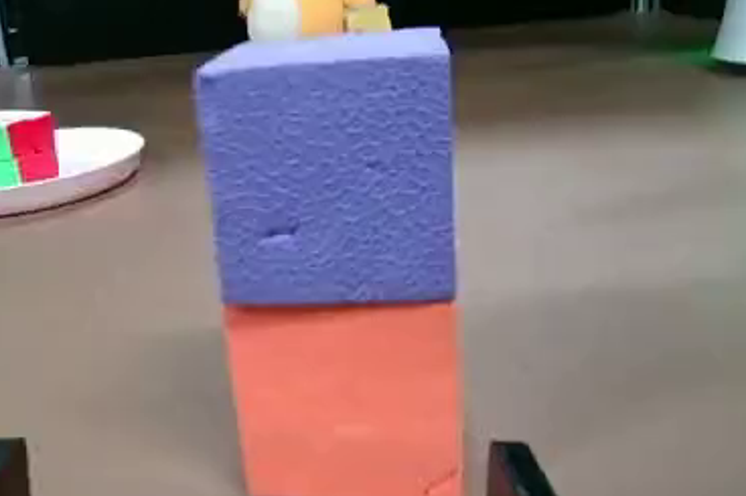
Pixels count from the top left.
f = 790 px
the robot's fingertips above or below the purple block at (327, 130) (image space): below
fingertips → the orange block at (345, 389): 6 cm
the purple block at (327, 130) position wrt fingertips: 1 cm to the right, then 6 cm up, then 4 cm forward
